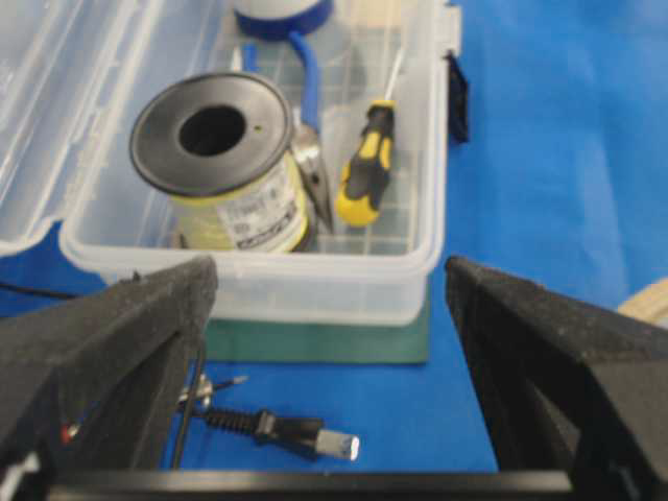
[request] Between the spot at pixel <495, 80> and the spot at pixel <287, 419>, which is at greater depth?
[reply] the spot at pixel <495, 80>
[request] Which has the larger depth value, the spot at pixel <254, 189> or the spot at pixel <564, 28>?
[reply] the spot at pixel <564, 28>
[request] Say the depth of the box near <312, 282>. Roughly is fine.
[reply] 320 millimeters
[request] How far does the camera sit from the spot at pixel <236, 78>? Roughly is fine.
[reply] 355 millimeters
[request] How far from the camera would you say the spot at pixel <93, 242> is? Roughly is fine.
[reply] 348 millimeters
